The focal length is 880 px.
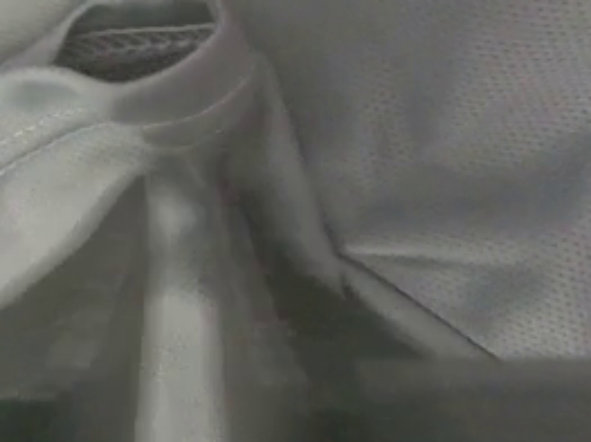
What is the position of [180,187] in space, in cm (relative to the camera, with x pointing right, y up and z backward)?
(-1.9, 0.6, -14.2)

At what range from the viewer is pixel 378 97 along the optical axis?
0.449 ft

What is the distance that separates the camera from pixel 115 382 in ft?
0.262

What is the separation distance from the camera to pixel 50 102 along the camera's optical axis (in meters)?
0.135

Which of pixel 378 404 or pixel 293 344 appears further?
pixel 293 344

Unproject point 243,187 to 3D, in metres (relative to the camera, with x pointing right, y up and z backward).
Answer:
(-0.008, 0.006, -0.139)

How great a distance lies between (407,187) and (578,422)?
0.366 ft

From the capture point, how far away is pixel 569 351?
0.154 m

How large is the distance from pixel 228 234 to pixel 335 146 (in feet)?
0.121

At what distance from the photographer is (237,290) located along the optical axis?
0.094 m

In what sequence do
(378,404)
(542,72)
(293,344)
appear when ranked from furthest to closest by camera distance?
(542,72)
(293,344)
(378,404)

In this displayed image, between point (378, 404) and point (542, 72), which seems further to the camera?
point (542, 72)

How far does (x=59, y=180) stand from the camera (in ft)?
0.477

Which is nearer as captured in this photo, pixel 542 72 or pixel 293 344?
pixel 293 344

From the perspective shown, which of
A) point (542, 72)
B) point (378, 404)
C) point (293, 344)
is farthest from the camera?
point (542, 72)

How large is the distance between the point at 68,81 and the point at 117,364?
0.205 feet

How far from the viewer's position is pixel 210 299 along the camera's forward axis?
15.4cm

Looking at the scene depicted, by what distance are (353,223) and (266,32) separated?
0.036 m

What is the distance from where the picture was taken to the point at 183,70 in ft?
0.417

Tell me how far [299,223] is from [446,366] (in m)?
0.111

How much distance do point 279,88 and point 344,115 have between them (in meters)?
0.011

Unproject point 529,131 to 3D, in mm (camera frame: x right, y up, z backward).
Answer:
(34, 14, -134)

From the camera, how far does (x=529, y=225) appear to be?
143mm
